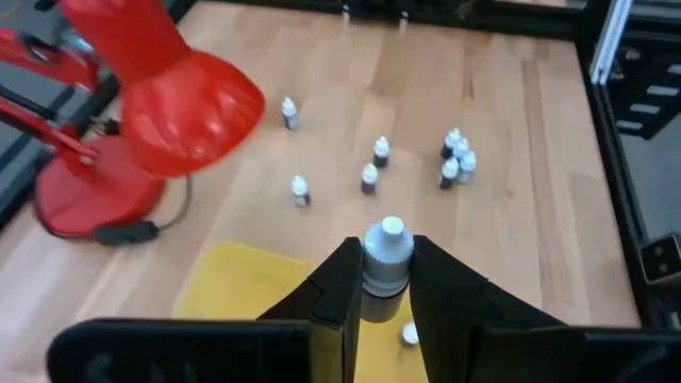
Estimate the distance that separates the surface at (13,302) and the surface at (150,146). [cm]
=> ~27.1 cm.
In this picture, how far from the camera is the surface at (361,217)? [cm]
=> ~41.2 cm.
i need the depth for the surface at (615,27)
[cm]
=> ~52.3 cm.
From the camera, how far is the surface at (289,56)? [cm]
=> ~58.2 cm.
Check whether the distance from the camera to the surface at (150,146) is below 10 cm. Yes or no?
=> No.
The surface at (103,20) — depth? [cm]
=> ~21.1 cm.
